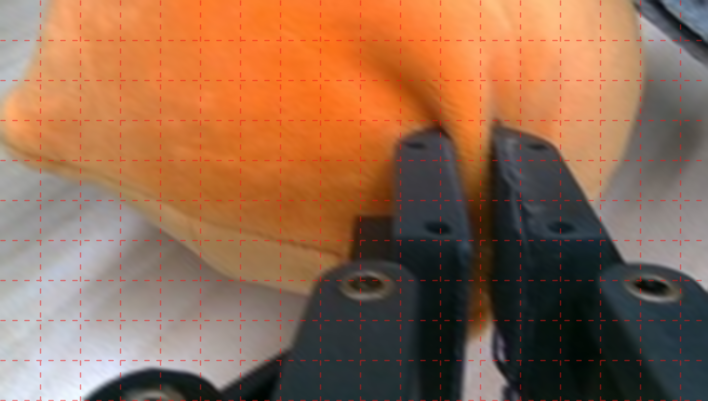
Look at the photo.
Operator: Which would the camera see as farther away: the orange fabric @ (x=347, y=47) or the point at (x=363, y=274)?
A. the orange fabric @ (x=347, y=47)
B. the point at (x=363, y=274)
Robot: A. the orange fabric @ (x=347, y=47)
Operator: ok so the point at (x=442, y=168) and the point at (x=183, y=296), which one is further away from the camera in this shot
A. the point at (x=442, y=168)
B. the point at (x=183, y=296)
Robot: B. the point at (x=183, y=296)
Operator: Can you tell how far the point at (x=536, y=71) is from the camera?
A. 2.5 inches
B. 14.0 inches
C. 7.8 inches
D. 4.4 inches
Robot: D. 4.4 inches
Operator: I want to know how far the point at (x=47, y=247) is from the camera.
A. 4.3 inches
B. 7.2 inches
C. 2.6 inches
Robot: B. 7.2 inches
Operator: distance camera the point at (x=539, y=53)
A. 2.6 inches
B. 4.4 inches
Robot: B. 4.4 inches
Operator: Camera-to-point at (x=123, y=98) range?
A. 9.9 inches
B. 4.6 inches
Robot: B. 4.6 inches
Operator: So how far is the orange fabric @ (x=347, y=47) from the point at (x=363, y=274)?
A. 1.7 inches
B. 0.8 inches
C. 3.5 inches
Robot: A. 1.7 inches
